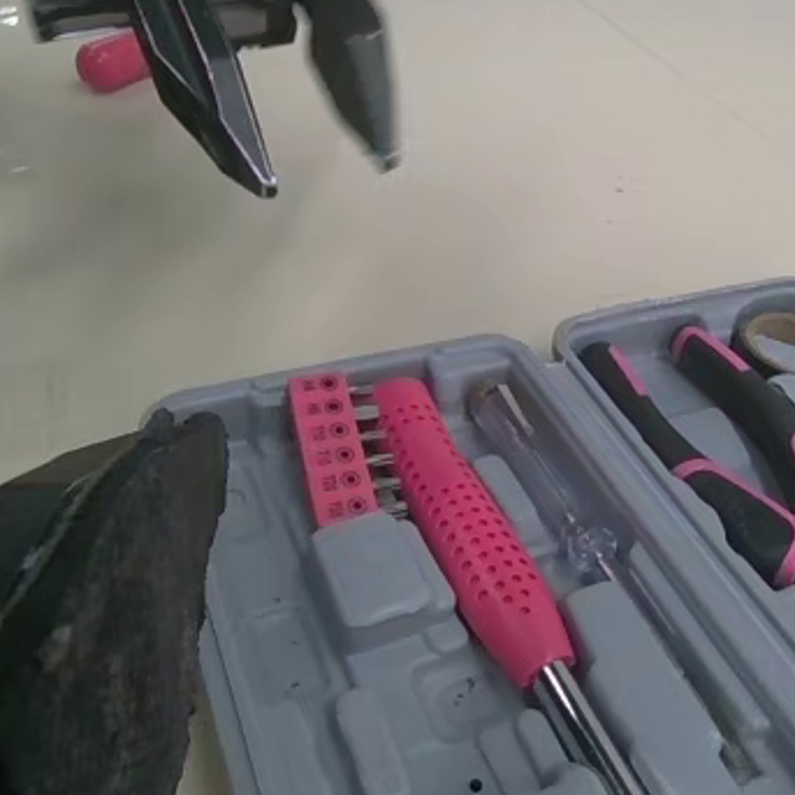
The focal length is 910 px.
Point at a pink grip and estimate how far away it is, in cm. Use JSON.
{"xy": [508, 606], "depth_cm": 21.3}
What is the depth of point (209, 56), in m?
0.21
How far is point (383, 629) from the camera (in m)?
0.21
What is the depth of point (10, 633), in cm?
5.7
